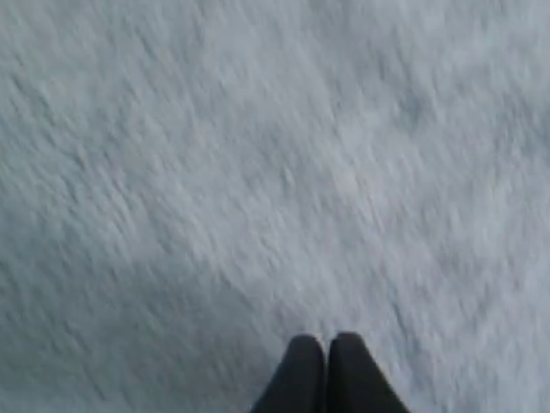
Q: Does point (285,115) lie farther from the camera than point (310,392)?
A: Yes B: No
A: A
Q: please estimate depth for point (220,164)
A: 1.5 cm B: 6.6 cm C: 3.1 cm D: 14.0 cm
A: D
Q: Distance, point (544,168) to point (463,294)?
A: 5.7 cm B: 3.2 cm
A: B
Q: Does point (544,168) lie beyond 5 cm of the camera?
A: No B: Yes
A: B
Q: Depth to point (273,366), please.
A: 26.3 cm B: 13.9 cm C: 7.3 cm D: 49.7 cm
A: B
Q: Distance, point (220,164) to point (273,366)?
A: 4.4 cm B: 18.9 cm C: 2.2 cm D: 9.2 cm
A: A
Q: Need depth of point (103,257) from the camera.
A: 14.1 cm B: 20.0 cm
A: A
